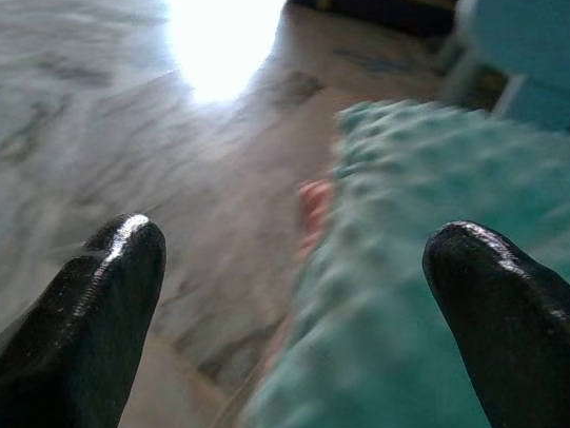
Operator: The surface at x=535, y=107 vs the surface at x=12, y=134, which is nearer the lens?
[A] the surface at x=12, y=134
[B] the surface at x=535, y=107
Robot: B
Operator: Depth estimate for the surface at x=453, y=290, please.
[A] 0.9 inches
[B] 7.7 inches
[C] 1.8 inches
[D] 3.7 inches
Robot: D
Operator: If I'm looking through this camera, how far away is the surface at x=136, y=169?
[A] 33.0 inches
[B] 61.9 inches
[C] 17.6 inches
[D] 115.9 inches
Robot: A
